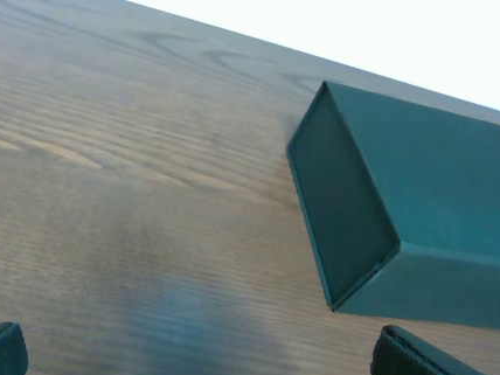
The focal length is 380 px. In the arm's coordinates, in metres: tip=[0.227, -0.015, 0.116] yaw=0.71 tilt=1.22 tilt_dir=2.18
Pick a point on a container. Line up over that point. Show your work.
Container: at (452, 186)
Going straight down, the gripper lands: below the picture
Error right in the picture ~ 0.203 m
Error up in the picture ~ 0.160 m
Picture right, in the arm's axes = (cos(yaw), sin(yaw)) = (cos(0.71), sin(0.71)) = (0.758, 0.652)
Picture up, in the arm's axes = (-sin(yaw), cos(yaw)) = (-0.652, 0.758)
Move = error right * picture right + error up * picture up = 0.203 * (0.758, 0.652) + 0.160 * (-0.652, 0.758) = (0.050, 0.254) m
Goal = tip + move = (0.227, -0.015) + (0.050, 0.254) = (0.277, 0.239) m
Distance to move = sqrt(0.050**2 + 0.254**2) = 0.259 m
Lined up before moving (within 0.02 m)? 0.259 >= 0.02, so no
